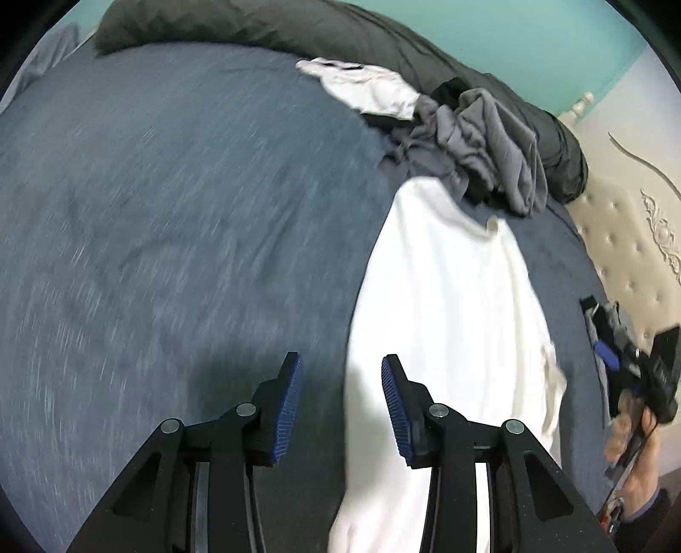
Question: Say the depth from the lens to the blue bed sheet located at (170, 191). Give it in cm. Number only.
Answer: 15.8

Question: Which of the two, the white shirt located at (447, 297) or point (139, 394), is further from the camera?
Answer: white shirt located at (447, 297)

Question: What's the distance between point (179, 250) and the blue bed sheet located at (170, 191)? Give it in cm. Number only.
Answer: 5.7

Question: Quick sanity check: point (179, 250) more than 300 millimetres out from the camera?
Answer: no

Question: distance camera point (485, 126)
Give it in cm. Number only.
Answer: 30.8

